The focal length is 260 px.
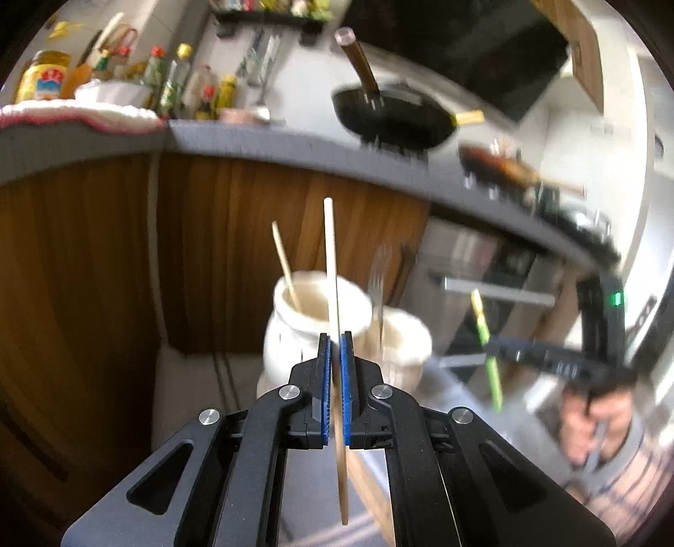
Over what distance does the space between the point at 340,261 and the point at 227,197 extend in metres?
0.22

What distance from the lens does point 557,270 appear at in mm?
607

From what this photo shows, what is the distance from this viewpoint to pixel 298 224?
1.344ft

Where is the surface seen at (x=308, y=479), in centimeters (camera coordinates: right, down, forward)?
(-2.9, 20.2, 20.1)

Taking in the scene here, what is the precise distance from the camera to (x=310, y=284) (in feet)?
0.80

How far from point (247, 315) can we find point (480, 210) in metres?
0.49

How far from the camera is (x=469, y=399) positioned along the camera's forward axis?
347 millimetres

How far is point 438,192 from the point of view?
397mm

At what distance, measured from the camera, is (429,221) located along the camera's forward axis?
0.45 m

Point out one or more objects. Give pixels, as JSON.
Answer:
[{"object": "chopstick", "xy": [331, 269]}]

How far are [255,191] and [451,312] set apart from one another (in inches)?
19.41

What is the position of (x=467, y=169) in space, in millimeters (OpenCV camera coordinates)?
(467, -390, 792)

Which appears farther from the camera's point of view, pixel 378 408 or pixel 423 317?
pixel 423 317

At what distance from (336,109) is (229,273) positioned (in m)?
0.51

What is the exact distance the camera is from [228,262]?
1.364 feet

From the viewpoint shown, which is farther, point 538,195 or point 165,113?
point 538,195

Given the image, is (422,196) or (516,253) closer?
(422,196)

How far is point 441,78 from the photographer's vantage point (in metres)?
0.74
